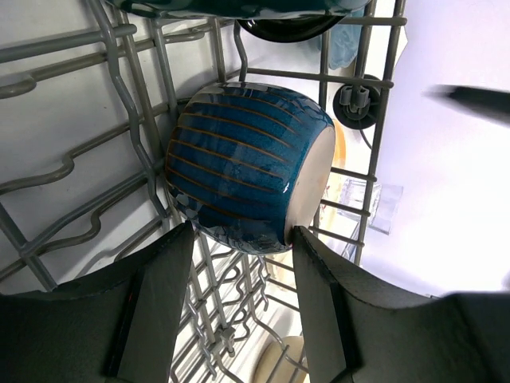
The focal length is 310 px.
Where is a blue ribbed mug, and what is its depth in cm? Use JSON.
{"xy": [250, 153], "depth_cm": 12.6}
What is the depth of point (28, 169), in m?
0.11
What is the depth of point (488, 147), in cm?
59.9
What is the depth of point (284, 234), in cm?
13.5
